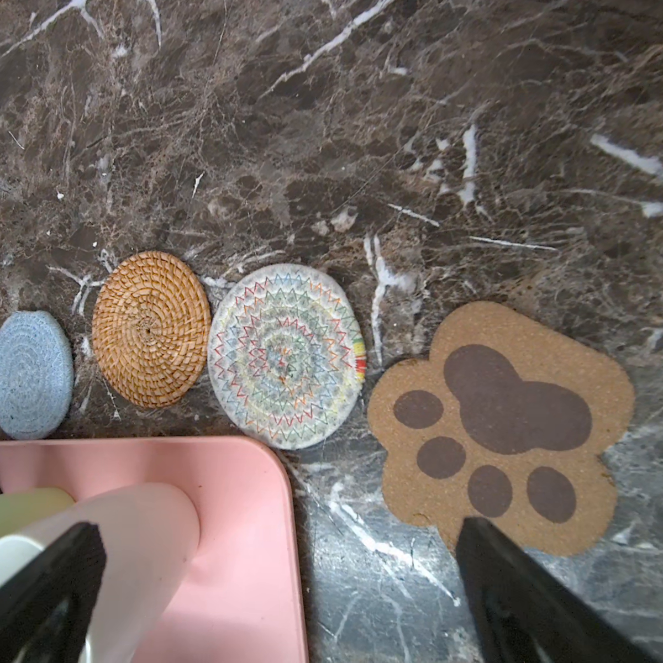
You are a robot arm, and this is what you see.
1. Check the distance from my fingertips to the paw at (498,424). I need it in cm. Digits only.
14.7
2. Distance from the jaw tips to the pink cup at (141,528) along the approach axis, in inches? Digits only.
3.1
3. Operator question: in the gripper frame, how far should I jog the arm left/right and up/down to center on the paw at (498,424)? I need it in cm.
right 11.1 and down 3.8
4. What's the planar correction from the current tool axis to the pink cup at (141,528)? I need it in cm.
left 8.0 and down 10.0
